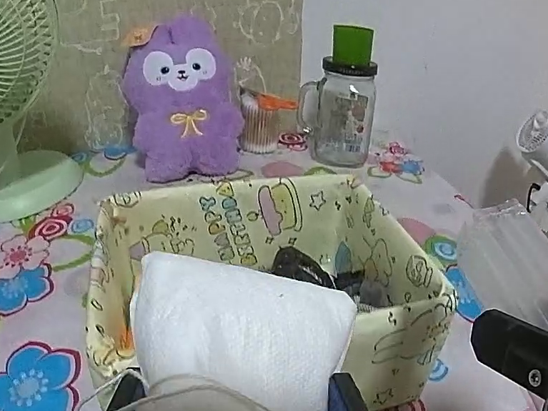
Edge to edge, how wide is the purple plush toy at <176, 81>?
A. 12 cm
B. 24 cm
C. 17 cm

A

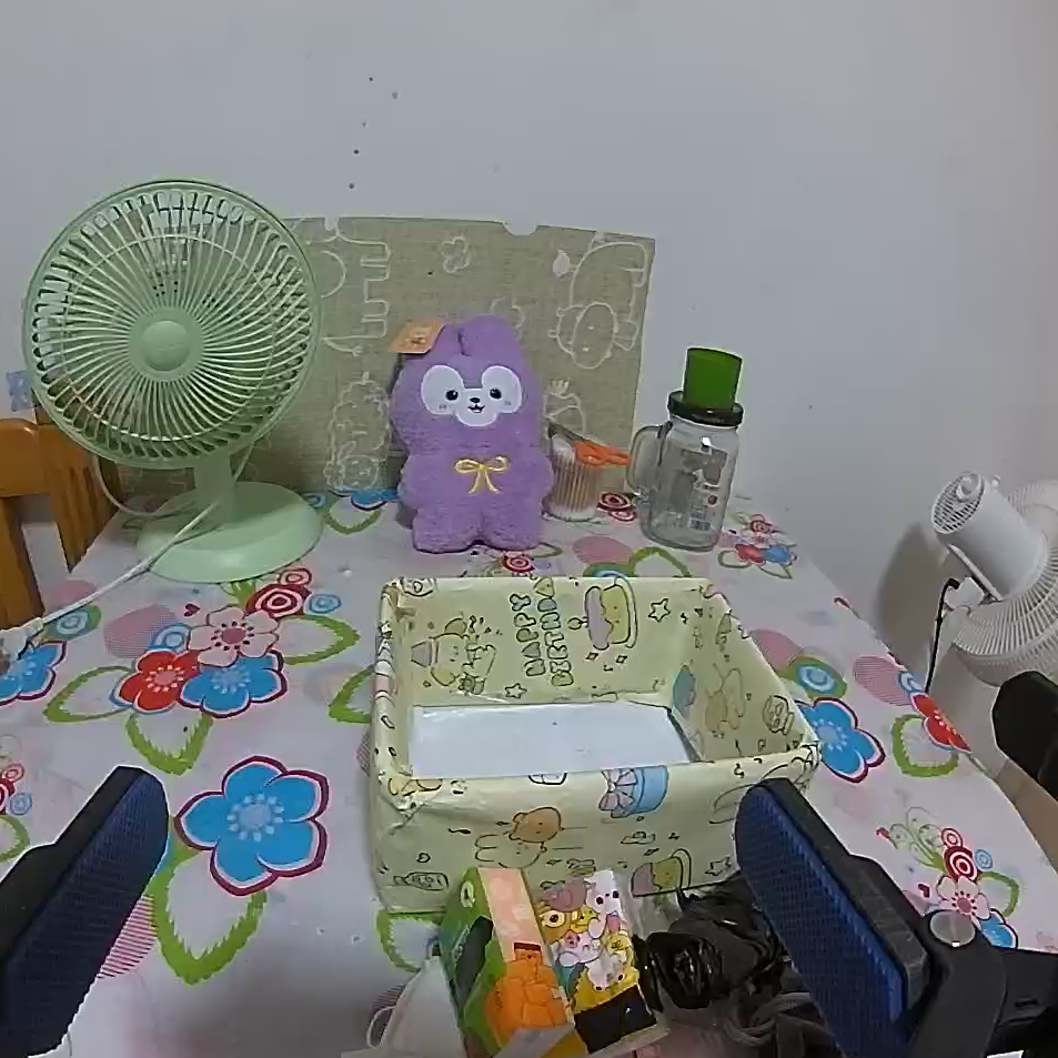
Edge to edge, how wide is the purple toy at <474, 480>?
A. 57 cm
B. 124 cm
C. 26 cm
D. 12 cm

D

